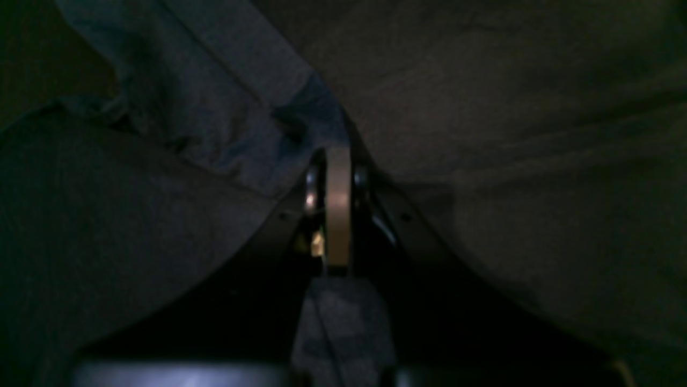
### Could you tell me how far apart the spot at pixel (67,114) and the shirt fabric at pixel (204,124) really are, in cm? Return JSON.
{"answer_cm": 10.5}

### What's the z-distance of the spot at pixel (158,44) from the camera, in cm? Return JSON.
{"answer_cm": 18.1}

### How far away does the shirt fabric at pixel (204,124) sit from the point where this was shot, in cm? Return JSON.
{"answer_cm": 18.2}

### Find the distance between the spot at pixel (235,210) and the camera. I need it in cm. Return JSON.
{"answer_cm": 19.3}

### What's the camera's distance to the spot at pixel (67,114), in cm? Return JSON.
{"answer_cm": 19.9}

